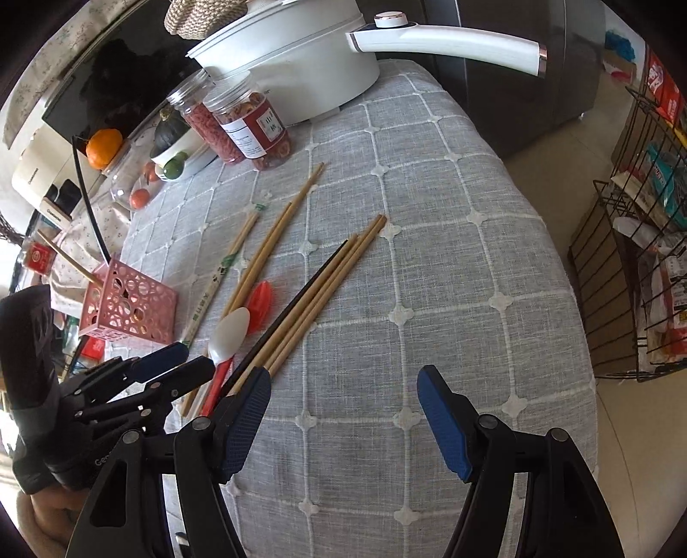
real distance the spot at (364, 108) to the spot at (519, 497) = 41 cm.
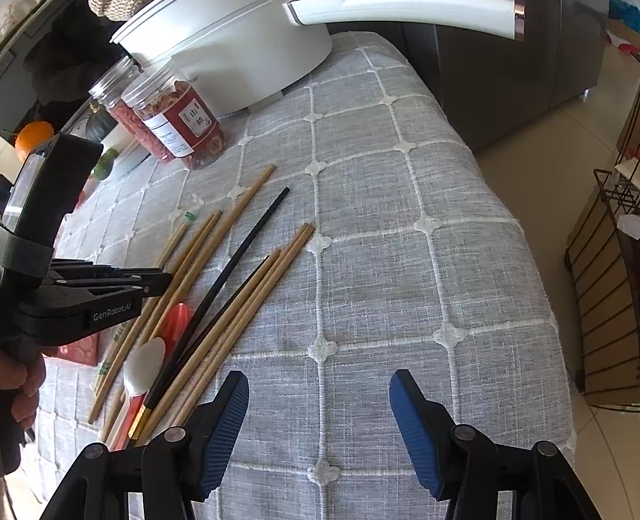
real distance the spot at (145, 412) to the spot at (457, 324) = 22 cm.
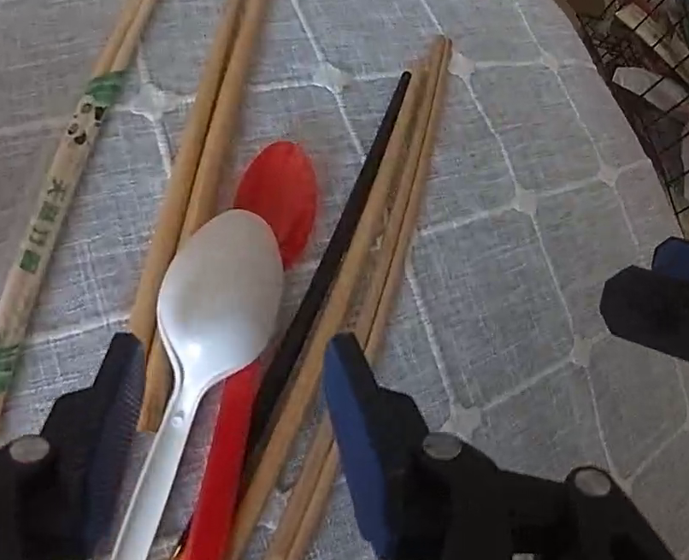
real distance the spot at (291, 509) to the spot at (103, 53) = 16 cm.
